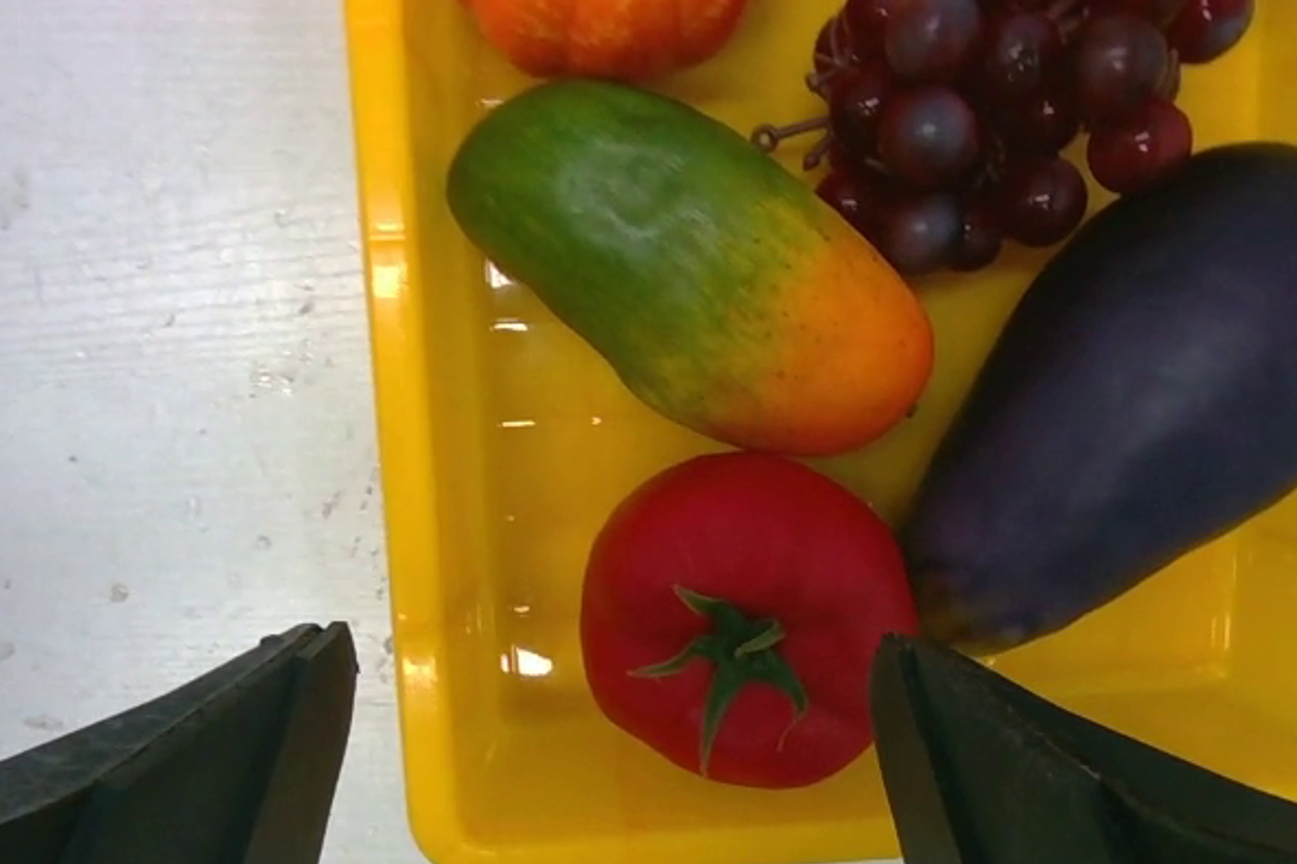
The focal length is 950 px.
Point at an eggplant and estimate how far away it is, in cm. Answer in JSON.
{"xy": [1197, 355], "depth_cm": 19.8}
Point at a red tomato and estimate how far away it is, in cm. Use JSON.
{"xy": [746, 591], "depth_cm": 20.7}
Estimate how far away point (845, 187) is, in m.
0.232
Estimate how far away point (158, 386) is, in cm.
25.9
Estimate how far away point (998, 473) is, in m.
0.217
